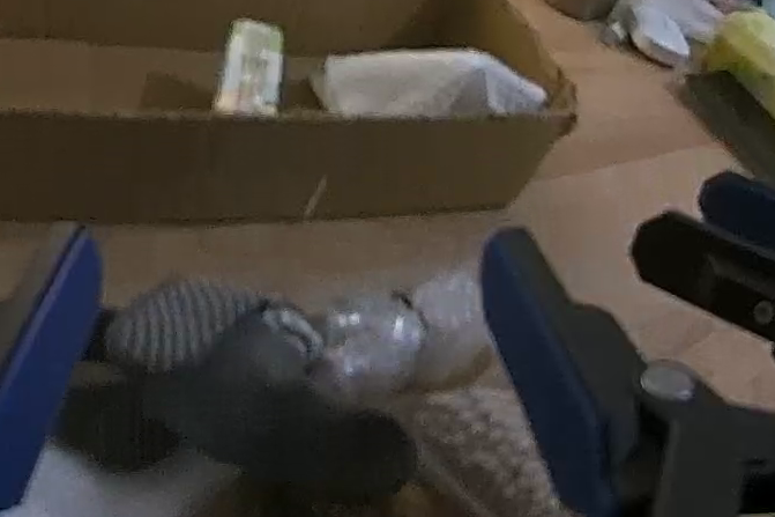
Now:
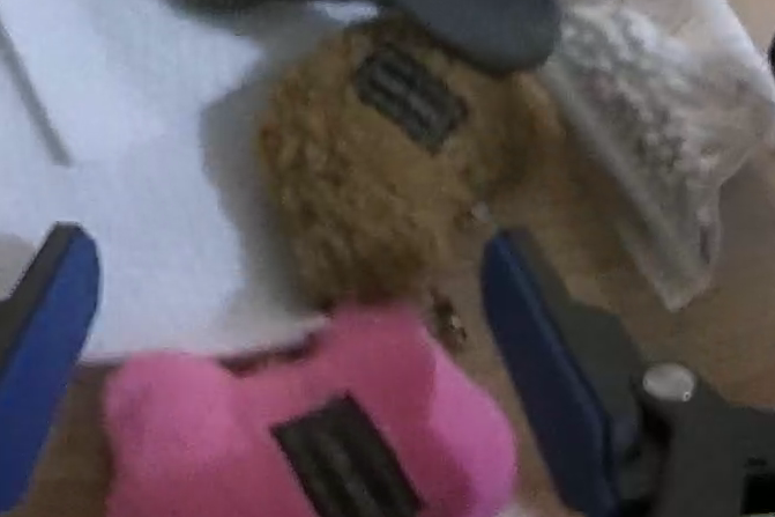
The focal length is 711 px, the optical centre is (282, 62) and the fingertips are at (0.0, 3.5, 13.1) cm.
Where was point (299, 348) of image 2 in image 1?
out of view
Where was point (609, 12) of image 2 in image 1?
[459, 393]
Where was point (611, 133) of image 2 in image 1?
[473, 493]
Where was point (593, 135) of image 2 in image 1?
[458, 496]
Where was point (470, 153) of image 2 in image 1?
out of view
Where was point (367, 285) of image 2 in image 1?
out of view
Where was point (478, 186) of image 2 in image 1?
out of view
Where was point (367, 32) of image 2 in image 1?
[259, 492]
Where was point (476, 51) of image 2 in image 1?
[349, 493]
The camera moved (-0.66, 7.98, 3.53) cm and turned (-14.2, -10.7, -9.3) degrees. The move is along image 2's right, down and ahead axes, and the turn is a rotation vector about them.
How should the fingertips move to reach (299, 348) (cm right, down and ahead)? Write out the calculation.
Same point in image 1: out of view, so can't triangulate
Depth by eye ≈ 12.4 cm
Right of the camera ≈ 0.3 cm
Down from the camera ≈ 5.3 cm
Offset = (right, down, depth) - fingertips = (0.3, 5.3, 12.4) - (0.0, 3.5, 13.1) = (0.3, 1.8, -0.7) cm
If I closed now, would that point be between the fingertips? maybe
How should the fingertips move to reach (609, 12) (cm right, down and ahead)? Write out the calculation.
Same point in image 1: (459, 393)
Lens distortion: too large to triangulate
Depth by eye ≈ 18.0 cm
Right of the camera ≈ 9.0 cm
Down from the camera ≈ -1.4 cm
Offset = (right, down, depth) - fingertips = (9.0, -1.4, 18.0) - (0.0, 3.5, 13.1) = (9.0, -4.9, 4.9) cm
If I closed now, would that point be between the fingertips? no
